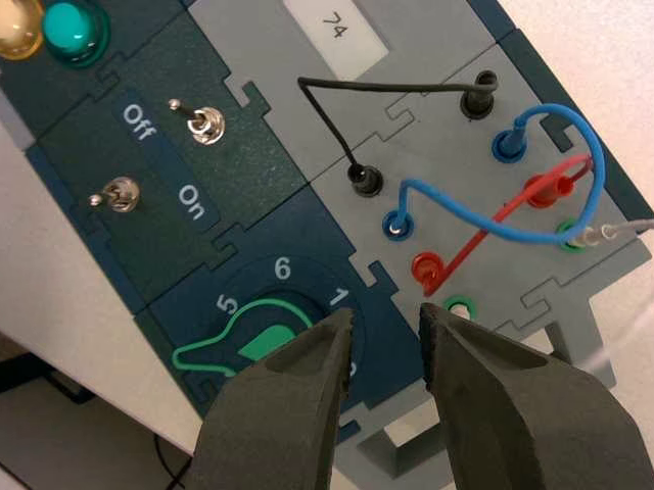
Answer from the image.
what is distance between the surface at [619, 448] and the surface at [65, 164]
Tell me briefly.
Best guess: 242mm.
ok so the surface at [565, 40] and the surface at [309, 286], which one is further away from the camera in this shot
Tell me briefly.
That's the surface at [565, 40].
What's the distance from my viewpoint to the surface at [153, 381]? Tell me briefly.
It's roughly 318mm from the lens.
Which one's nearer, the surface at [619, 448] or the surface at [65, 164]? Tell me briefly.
The closer one is the surface at [619, 448].
